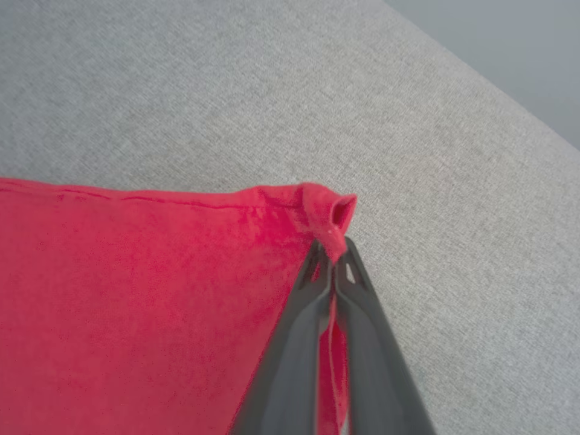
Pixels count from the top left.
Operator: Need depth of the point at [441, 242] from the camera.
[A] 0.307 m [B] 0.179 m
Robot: B
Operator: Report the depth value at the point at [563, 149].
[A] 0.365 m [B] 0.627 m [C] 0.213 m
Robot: C
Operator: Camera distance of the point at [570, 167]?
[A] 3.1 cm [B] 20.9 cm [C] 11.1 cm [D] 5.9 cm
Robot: B
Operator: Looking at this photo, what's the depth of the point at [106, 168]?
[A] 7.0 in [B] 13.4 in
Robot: A
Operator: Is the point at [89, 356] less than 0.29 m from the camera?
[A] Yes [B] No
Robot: A
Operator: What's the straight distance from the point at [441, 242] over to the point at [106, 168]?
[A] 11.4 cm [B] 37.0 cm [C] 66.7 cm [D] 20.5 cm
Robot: D
